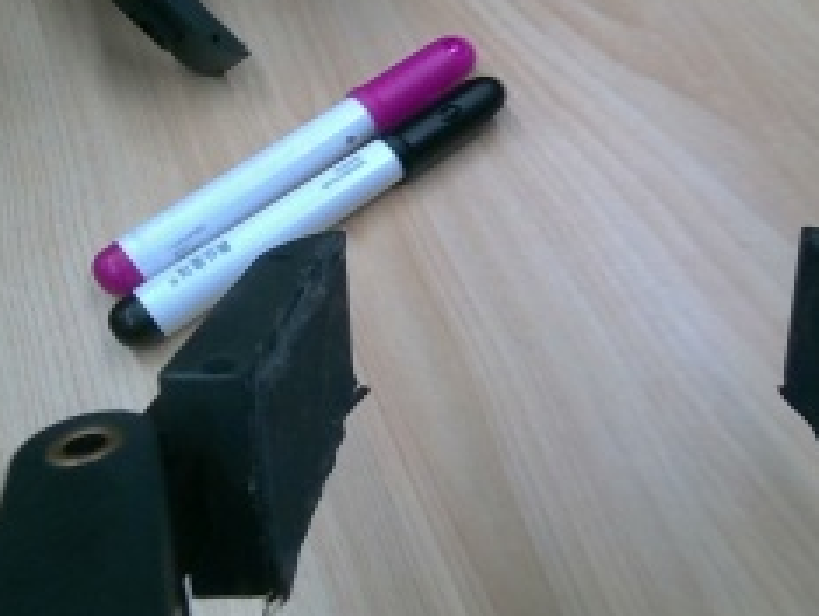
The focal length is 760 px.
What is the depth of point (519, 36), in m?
0.281
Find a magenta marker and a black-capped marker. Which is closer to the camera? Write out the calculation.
Magenta marker: pixel (407, 89), depth ≈ 24.2 cm
Black-capped marker: pixel (183, 288), depth ≈ 19.9 cm
Comparison: 19.9 < 24.2
Closer: black-capped marker
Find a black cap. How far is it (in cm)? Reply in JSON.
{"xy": [432, 134], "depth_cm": 23.4}
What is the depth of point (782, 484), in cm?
19.6
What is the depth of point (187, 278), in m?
0.201
